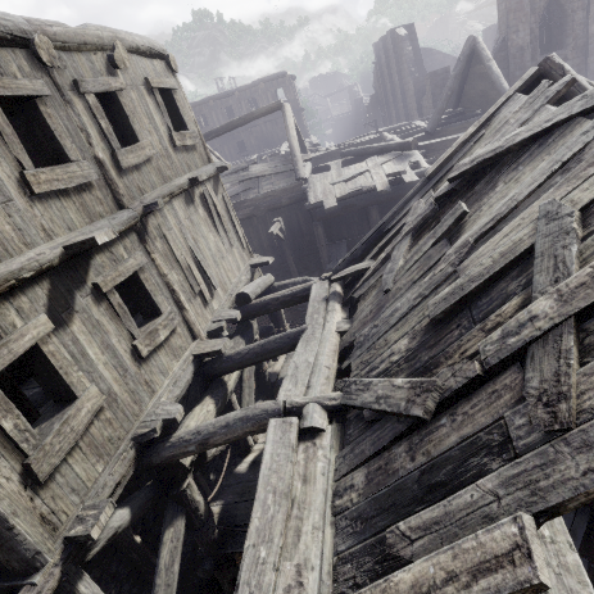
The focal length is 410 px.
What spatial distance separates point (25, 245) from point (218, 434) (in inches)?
137

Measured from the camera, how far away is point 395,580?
2724 mm

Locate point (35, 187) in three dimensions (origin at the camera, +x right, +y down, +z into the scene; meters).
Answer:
(-3.43, -1.41, 5.74)

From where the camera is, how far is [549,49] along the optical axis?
28987 millimetres

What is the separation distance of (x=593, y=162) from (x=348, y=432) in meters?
3.79

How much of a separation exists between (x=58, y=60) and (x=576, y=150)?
745 centimetres

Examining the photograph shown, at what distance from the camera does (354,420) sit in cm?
479

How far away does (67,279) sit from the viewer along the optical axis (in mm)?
5886

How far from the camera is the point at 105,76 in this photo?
314 inches

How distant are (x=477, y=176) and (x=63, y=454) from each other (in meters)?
6.79

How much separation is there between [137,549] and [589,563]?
8.61 meters

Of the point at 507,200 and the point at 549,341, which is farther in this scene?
the point at 507,200

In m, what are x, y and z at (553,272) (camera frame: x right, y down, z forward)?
(2.14, -0.20, 3.31)

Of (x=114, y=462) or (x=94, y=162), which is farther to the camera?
(x=94, y=162)

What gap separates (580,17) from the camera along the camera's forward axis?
24253 mm

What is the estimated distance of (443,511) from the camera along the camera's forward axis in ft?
9.22

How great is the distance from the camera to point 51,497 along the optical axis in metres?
4.75

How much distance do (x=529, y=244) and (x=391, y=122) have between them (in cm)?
4490

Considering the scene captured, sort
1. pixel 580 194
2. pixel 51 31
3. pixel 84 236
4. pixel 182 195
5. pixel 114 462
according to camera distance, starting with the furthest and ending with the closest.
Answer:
1. pixel 182 195
2. pixel 51 31
3. pixel 84 236
4. pixel 114 462
5. pixel 580 194

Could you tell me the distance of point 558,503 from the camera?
84.9 inches

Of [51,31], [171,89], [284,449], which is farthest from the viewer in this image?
[171,89]

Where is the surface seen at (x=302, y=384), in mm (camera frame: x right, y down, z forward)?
(90, 1277, 5875)
